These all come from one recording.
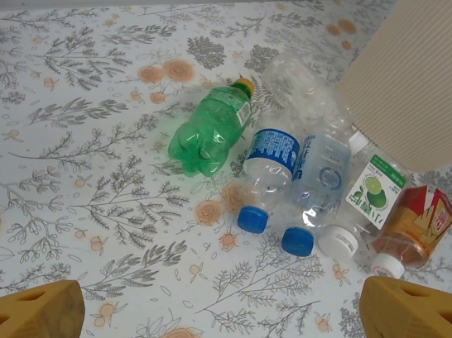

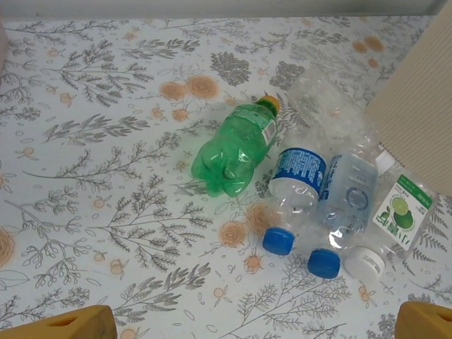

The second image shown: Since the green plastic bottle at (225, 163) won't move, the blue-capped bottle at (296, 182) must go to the left in the image to meet it.
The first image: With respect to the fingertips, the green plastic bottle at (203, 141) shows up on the left side of the frame.
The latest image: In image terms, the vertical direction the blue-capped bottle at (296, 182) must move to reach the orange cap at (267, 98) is up.
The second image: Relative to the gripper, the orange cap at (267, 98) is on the right.
